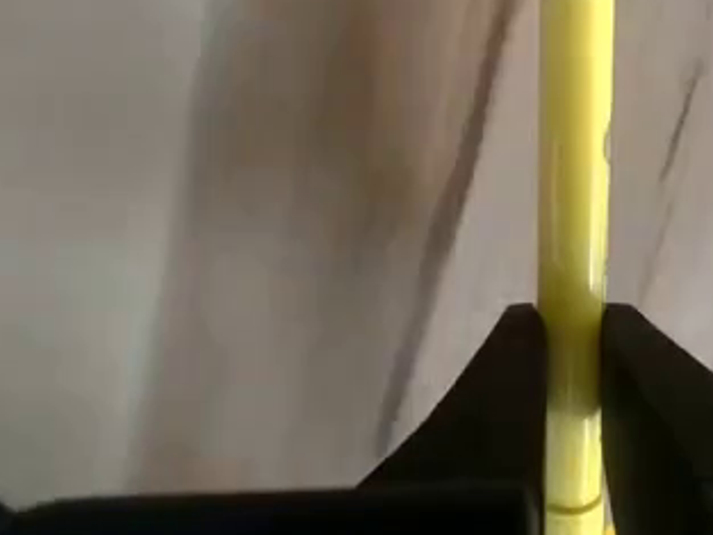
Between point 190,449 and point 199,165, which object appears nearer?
point 199,165

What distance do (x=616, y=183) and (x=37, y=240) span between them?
0.089 meters

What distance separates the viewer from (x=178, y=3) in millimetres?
106

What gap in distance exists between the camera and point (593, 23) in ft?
0.267

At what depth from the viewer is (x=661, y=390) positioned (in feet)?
0.244

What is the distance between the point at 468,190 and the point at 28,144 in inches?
2.52

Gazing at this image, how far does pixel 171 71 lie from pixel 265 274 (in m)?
0.034

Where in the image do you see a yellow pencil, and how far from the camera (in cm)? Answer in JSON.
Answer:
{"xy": [577, 144], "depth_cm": 8.7}

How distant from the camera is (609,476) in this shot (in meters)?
0.093

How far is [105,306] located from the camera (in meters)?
0.127

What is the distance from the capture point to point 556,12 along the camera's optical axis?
0.082 m

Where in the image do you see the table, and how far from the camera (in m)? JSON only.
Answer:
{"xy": [105, 99], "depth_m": 0.112}

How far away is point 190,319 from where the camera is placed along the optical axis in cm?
12.7

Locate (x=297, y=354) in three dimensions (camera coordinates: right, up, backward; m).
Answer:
(-0.009, -0.014, -0.129)

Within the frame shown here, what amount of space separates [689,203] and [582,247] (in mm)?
34

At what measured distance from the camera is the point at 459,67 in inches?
4.20

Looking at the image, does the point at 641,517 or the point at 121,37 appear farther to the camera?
the point at 121,37

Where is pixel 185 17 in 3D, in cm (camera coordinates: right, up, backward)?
(-2.3, 3.5, -10.6)

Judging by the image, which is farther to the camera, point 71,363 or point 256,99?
point 71,363
